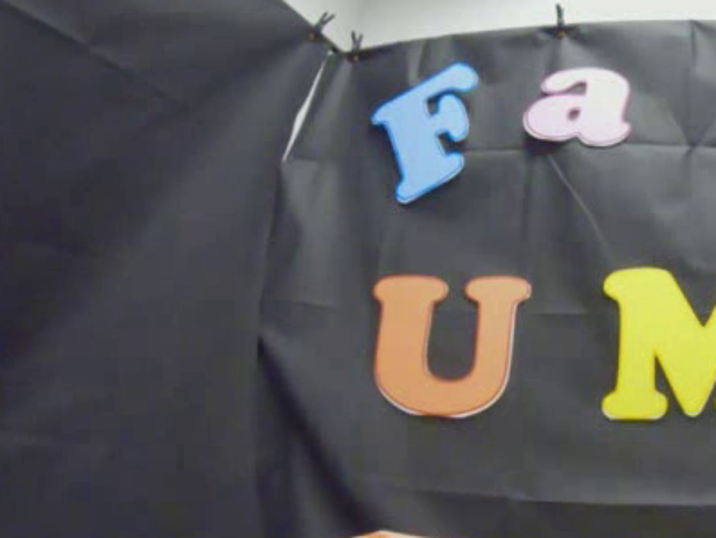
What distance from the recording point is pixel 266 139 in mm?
1450

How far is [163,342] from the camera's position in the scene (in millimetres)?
1188

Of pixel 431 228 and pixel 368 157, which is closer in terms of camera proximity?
pixel 431 228

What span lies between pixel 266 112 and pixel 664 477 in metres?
1.304

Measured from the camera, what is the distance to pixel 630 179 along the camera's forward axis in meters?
1.050

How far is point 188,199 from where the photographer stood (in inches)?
50.00

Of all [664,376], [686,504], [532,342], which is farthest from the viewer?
[532,342]

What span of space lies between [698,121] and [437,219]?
61.2 cm

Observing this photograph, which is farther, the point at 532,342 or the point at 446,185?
the point at 446,185

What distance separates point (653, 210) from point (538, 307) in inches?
12.32

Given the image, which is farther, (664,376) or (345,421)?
(345,421)

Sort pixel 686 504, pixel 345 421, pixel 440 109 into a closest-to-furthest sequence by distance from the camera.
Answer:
pixel 686 504
pixel 345 421
pixel 440 109

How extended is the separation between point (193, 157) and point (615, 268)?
96.6 centimetres

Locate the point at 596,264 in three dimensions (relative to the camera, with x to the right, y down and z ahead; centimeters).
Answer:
(44.6, -1.2, 102.7)

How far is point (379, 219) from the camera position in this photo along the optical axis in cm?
135.6

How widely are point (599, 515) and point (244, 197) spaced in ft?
3.615

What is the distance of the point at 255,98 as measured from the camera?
141.4 centimetres

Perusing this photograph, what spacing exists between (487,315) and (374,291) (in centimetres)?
28.2

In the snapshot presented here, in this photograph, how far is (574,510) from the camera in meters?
0.880

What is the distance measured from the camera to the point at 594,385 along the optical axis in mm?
954

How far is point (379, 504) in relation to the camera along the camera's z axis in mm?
1085

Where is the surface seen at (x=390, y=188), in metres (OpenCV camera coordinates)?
(0.069, -0.212, 1.374)

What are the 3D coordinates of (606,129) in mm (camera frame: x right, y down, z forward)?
(500, -350, 1122)
